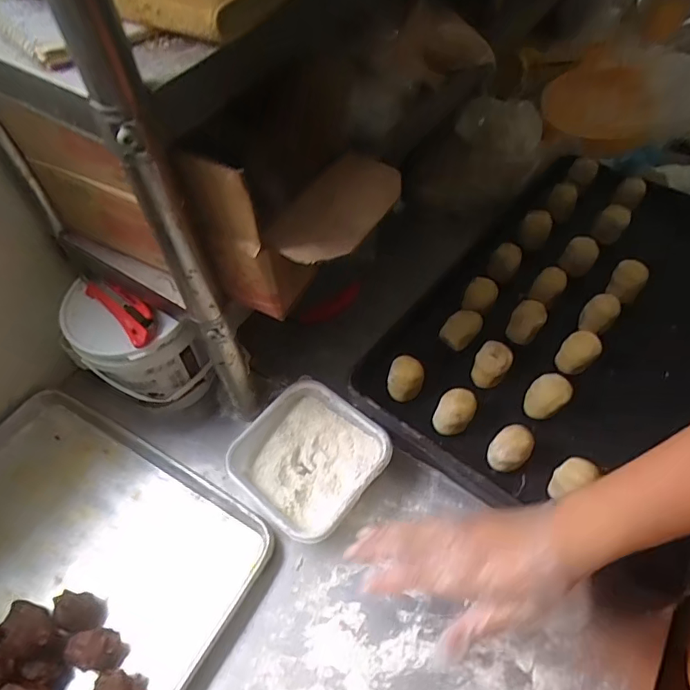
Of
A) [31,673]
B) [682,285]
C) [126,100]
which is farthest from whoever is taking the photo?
[682,285]

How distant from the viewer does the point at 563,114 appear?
0.94 meters

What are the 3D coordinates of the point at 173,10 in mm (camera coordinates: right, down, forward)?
(-119, -232, 355)

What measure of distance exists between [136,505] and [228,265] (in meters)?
0.35

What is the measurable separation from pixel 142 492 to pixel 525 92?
3.097 feet

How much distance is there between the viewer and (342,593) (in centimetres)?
56.8

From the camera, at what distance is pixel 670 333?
2.244ft

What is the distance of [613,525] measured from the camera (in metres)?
0.38

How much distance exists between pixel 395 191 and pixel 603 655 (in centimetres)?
50.5

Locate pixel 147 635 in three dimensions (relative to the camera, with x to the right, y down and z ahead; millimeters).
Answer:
(-218, 320, 563)

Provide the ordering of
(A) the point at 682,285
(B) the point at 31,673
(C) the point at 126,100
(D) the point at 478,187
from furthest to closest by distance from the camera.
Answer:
(D) the point at 478,187 → (A) the point at 682,285 → (B) the point at 31,673 → (C) the point at 126,100

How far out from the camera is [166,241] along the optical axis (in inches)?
17.03

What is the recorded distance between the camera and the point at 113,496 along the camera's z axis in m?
0.64

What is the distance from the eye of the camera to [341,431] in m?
0.65

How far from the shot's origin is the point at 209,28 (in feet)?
1.15

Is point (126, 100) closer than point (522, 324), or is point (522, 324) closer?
point (126, 100)

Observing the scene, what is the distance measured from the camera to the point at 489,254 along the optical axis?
72.3 centimetres

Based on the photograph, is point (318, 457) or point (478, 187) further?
point (478, 187)

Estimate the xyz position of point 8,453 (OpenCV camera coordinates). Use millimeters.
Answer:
(-448, 145, 681)

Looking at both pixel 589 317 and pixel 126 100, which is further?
pixel 589 317

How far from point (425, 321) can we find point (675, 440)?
1.345 ft

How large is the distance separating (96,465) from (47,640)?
214 millimetres

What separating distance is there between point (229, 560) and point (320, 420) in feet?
0.65
